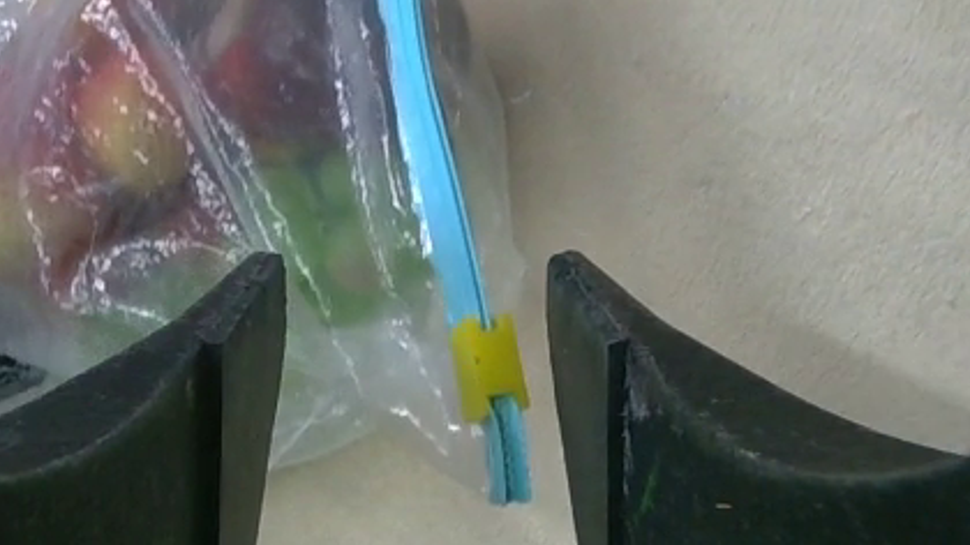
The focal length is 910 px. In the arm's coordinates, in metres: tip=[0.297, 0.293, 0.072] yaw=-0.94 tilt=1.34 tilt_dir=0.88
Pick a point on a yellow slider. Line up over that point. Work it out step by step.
Yellow slider: pixel (486, 366)
Spot straight below the gripper: (619, 315)
Offset right in the image ≈ 0.010 m (measured parallel to the ground, though from here the point appears left of the landing spot)
Offset up in the image ≈ -0.016 m
Image right, in the arm's axes = (cos(yaw), sin(yaw)) = (cos(-0.94), sin(-0.94)) = (0.590, -0.808)
Image up, in the arm's axes = (-sin(yaw), cos(yaw)) = (0.808, 0.590)
Move = offset right × image right + offset up × image up = 0.010 × (0.590, -0.808) + (-0.016) × (0.808, 0.590) = (-0.007, -0.018) m
New position = tip + move = (0.297, 0.293) + (-0.007, -0.018) = (0.290, 0.275) m
Length of the move = √((-0.007)² + (-0.018)²) = 0.019 m
Lined up already (within 0.02 m)? 0.019 < 0.02, so yes
